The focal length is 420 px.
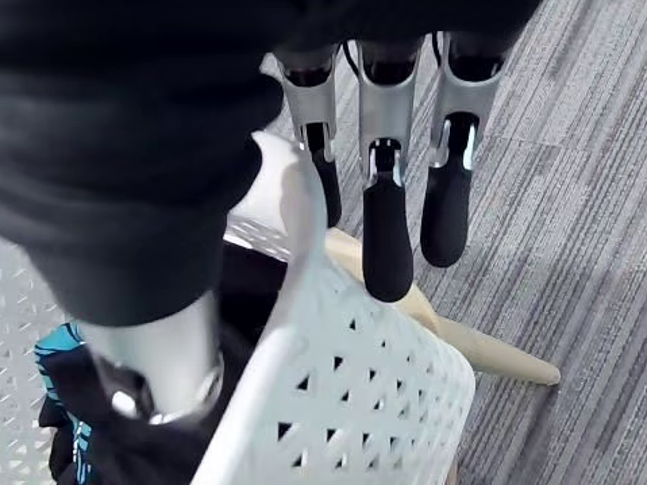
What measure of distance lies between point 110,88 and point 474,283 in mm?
576

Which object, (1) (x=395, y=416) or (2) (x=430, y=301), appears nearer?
(1) (x=395, y=416)

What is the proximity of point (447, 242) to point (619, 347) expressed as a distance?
1.491 feet

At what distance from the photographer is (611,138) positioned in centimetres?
55.4

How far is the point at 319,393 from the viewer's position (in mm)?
117

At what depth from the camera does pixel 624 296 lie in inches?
19.39

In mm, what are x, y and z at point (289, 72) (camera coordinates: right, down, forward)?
(-10, -51, 128)

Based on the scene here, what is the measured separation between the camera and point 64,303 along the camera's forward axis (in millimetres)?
73

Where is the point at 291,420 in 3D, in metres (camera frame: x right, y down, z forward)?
(-0.008, 0.046, 0.108)

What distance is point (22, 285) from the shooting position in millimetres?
222

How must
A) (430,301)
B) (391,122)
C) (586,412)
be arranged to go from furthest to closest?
(430,301) > (586,412) > (391,122)

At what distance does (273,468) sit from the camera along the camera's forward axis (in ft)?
0.349

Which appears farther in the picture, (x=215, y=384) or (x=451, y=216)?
(x=451, y=216)

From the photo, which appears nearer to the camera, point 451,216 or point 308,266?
point 308,266

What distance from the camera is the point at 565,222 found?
1.792ft

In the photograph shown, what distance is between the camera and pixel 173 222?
0.064m

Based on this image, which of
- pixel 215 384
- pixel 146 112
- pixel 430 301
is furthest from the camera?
pixel 430 301

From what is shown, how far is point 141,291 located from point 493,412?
1.776 ft

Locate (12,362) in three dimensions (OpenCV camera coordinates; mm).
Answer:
(-170, 66, 228)

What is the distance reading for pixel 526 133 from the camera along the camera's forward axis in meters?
0.606

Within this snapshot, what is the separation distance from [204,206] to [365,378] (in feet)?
0.292

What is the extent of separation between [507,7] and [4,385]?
0.282 meters

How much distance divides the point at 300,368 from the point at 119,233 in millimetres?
63
